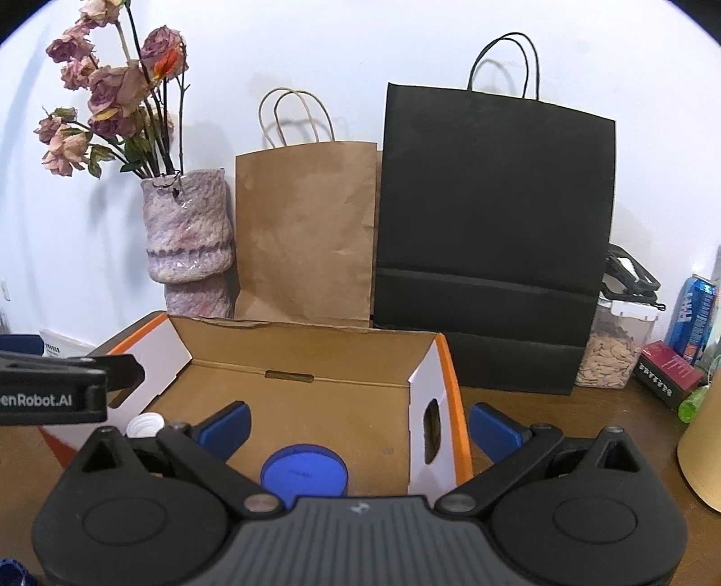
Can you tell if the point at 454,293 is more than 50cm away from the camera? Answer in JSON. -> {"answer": false}
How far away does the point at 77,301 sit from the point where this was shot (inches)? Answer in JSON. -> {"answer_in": 25.8}
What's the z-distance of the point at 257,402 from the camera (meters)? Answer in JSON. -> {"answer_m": 0.335}
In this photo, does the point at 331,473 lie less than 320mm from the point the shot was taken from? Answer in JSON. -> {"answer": true}
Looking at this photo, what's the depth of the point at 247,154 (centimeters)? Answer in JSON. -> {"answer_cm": 39.8}
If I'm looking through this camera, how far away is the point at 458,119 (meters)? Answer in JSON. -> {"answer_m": 0.277}
